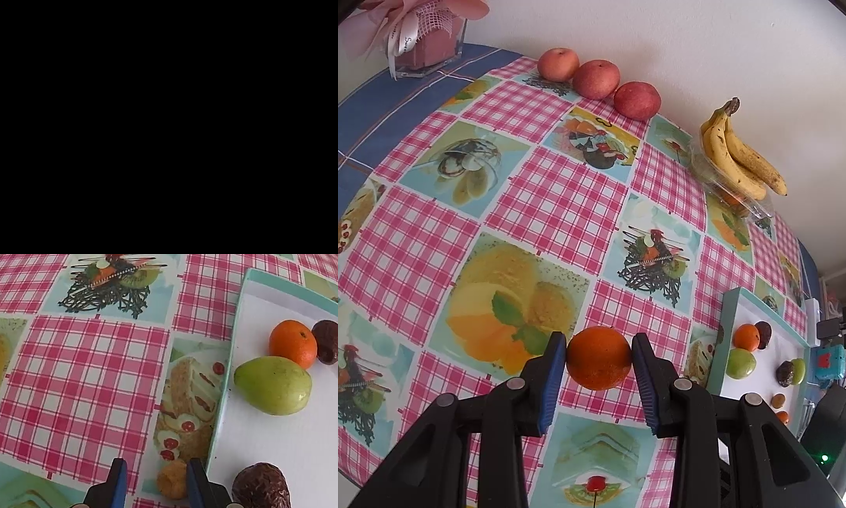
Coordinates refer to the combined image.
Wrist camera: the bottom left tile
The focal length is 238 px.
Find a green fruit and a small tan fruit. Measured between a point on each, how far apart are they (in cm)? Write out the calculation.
Green fruit: pixel (273, 386), depth ≈ 12.5 cm
Small tan fruit: pixel (172, 479), depth ≈ 12.4 cm
Gap in the image plane ≈ 7.8 cm
Depth gap = 12.5 - 12.4 = 0.1 cm
Total distance = √(gap in the image plane² + depth gap²) = √(7.8² + 0.1²) = 7.8 cm
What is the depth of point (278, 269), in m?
0.186
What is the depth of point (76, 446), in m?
0.152
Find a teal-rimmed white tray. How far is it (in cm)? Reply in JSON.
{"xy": [248, 278], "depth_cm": 16.3}
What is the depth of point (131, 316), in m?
0.177
